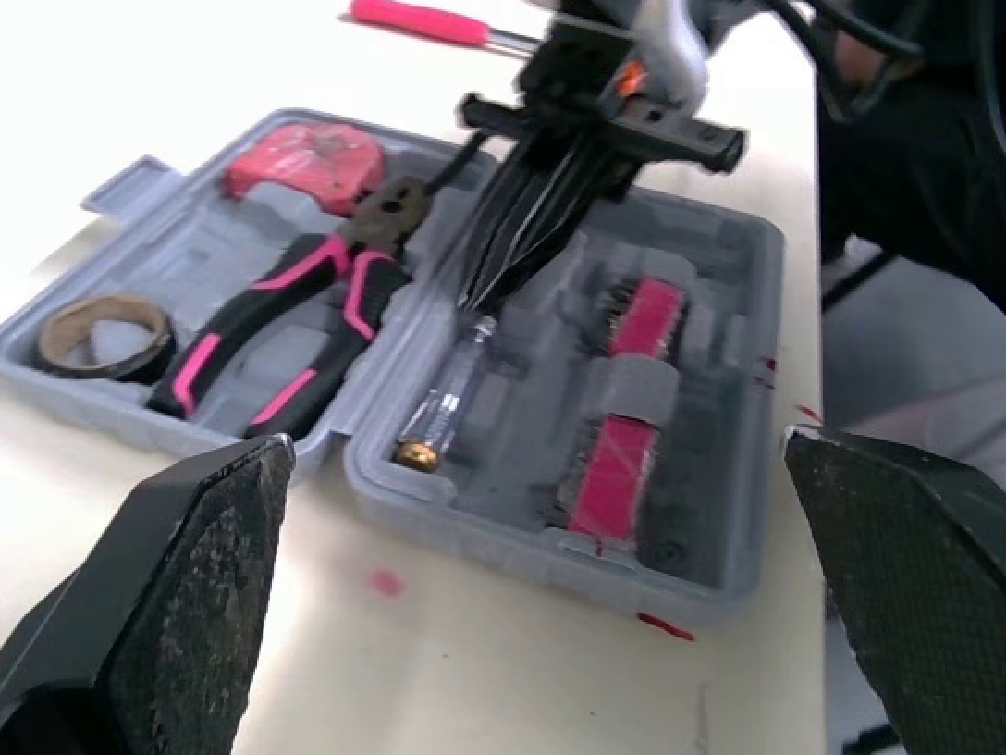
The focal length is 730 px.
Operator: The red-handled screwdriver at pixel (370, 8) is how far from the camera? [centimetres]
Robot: I'd say 47.3 cm.
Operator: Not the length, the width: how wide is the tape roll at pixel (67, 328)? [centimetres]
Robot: Just about 4.2 cm.
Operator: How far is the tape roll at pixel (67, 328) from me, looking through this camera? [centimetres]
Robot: Somewhere near 23.6 cm.
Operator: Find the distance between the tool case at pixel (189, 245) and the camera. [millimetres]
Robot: Somewhere near 281 mm.
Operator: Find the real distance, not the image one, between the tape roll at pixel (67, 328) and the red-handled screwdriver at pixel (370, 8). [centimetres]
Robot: ~33.6 cm
